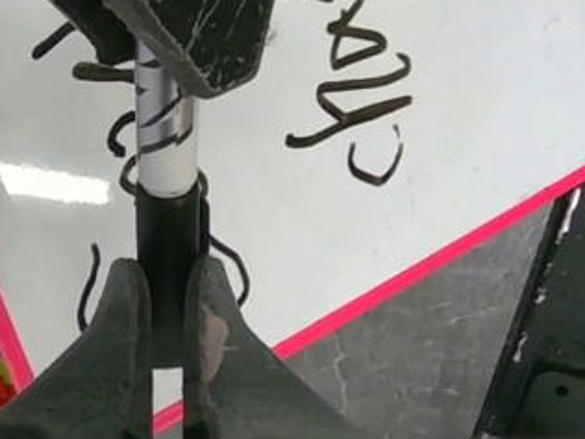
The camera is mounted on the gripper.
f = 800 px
Q1. Judging by depth only, is pixel 8,156 nearer to the viewer than the marker at 165,134? Yes or no?
A1. No.

Q2. Which has the lower depth value, pixel 210,36 or pixel 380,265?
A2. Pixel 210,36 is nearer the lens.

Q3. Looking at this photo, what's the depth of pixel 302,230?
A3. Pixel 302,230 sits about 26.2 centimeters away.

Q4. Please give distance of the marker at 165,134 from pixel 439,13.
A4. Around 18.5 centimeters, point to point.

Q5. What distance separates pixel 454,341 from the camera?
A5. Roughly 44.5 centimeters.

Q6. Depth of pixel 439,13 from the viewer?
A6. Maybe 28.2 centimeters.

Q7. Depth to pixel 387,325, please.
A7. It's roughly 44.4 centimeters from the lens.

